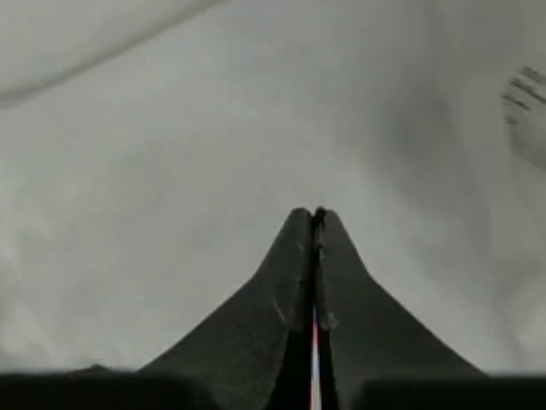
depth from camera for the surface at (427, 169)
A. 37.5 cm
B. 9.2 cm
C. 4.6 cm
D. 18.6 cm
D
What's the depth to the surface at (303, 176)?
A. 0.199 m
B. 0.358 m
A
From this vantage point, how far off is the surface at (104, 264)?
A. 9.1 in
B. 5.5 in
A
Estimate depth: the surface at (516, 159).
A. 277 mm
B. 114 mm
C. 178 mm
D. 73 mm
C
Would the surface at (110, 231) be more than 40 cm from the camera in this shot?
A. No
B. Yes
A
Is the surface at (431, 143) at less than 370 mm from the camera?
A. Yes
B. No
A
